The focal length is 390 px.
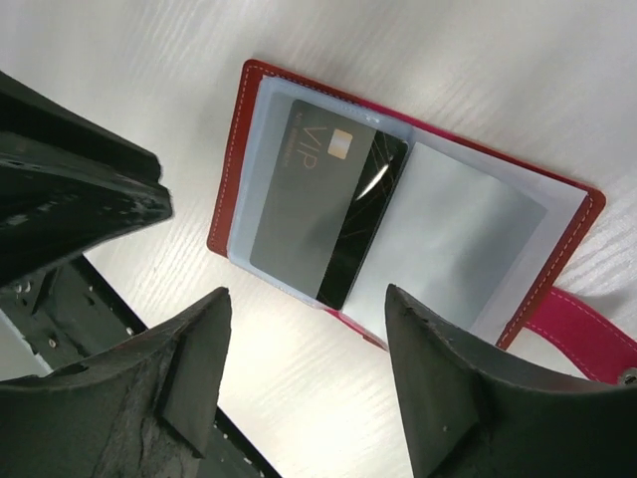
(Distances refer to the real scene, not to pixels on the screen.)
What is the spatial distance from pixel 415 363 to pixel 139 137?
20.1 centimetres

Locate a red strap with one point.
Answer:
(587, 338)

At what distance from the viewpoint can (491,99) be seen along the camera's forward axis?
0.482ft

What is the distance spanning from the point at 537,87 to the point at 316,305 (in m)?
0.13

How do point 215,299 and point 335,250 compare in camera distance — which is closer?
point 215,299

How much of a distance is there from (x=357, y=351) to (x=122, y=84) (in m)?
0.20

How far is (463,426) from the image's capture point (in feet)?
0.24

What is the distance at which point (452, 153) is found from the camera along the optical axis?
0.15 m

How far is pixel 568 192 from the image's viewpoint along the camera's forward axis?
14.2 centimetres

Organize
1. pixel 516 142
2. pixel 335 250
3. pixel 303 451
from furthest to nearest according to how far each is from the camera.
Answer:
pixel 303 451
pixel 335 250
pixel 516 142

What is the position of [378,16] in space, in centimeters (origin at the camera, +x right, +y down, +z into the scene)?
(2.4, -9.1, 15.5)

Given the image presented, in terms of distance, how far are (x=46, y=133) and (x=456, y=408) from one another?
0.504 feet

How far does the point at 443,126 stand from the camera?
0.16 metres

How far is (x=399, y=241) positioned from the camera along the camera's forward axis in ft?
0.56

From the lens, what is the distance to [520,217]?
0.15 meters

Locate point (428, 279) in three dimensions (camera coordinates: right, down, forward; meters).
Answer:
(0.048, 0.016, 0.169)

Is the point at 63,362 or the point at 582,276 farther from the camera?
the point at 63,362

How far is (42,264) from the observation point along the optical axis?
5.45 inches
